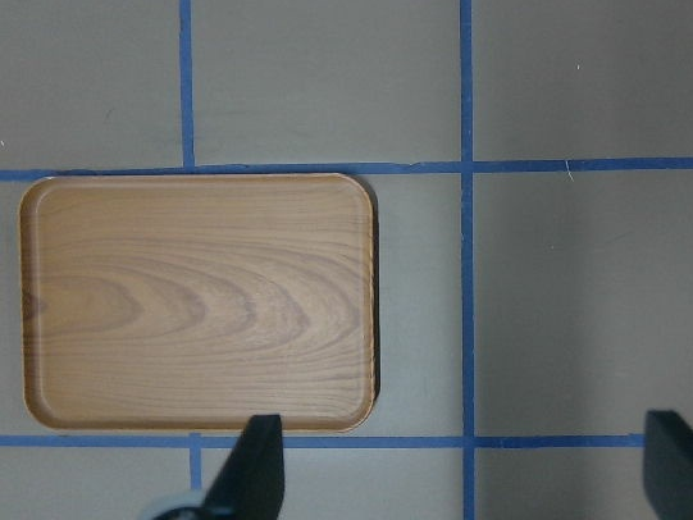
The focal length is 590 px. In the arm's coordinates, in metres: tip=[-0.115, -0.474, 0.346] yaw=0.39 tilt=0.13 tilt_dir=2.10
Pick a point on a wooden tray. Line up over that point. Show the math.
Wooden tray: at (192, 301)
Spot straight below the gripper: (439, 288)
Gap right in the picture: about -0.217 m
Gap up in the picture: about -0.008 m
Picture right, in the arm's axes = (cos(yaw), sin(yaw)) = (cos(0.39), sin(0.39)) = (0.925, 0.380)
Picture up, in the arm's axes = (-sin(yaw), cos(yaw)) = (-0.380, 0.925)
Move = gap right * picture right + gap up * picture up = -0.217 * (0.925, 0.380) + (-0.008) * (-0.380, 0.925) = (-0.198, -0.090) m
Goal = tip + move = (-0.115, -0.474) + (-0.198, -0.090) = (-0.313, -0.564) m
Length of the move = sqrt((-0.198)^2 + (-0.090)^2) = 0.217 m
Lined up before the move (within 0.02 m)? 0.217 >= 0.02, so no
